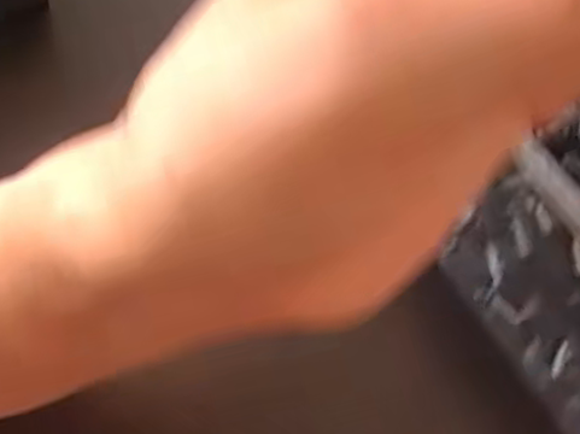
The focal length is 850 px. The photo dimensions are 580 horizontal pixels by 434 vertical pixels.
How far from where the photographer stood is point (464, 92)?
10.3cm

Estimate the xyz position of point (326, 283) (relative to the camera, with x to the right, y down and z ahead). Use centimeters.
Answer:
(0.5, 1.1, 14.3)

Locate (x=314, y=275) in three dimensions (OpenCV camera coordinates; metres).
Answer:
(0.003, 0.009, 0.137)

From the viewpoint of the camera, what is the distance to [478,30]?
0.324 feet

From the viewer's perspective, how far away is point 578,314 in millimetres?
332

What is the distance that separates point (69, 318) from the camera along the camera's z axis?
7.39 inches

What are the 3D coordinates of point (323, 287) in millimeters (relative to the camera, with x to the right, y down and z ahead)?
(5, 11, 144)

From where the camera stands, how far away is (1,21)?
432mm

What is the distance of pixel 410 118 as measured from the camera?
103 mm

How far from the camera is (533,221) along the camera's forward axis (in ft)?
1.122

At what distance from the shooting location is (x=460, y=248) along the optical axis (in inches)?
14.03

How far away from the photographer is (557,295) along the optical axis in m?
0.336
